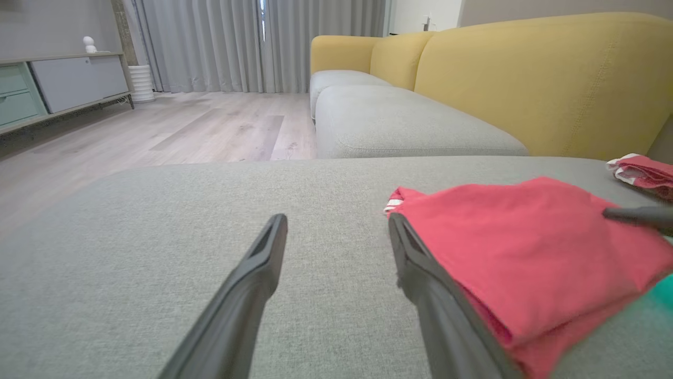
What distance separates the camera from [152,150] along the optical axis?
148.2 centimetres

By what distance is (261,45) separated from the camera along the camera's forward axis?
3.183 metres

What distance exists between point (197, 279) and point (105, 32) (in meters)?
3.578

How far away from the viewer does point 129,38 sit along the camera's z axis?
2465 millimetres

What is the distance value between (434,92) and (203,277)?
1422mm

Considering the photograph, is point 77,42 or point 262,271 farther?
point 77,42

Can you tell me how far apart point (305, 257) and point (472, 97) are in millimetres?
1064

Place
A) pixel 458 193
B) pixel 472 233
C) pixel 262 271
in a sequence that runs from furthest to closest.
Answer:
pixel 458 193 → pixel 472 233 → pixel 262 271

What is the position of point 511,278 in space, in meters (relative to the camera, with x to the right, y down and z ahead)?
(0.123, 0.055, 0.177)

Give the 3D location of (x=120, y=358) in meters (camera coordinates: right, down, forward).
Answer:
(-0.134, 0.098, 0.152)

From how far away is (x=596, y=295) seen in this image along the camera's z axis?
0.168 metres

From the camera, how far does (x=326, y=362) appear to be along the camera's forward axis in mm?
156

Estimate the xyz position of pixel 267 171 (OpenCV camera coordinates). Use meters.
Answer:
(-0.103, -0.044, 0.387)

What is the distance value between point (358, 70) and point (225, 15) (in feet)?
5.997

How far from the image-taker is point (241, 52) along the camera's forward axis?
319.9 cm

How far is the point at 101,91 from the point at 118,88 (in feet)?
0.742

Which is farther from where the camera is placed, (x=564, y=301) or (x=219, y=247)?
(x=219, y=247)

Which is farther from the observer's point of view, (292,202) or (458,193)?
(292,202)

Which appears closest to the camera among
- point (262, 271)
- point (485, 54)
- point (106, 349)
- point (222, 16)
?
point (262, 271)

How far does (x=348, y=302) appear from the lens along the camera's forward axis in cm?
19.0

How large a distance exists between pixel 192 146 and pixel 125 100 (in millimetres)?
1846

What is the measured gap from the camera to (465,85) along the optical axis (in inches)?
41.52

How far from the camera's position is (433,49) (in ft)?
4.389
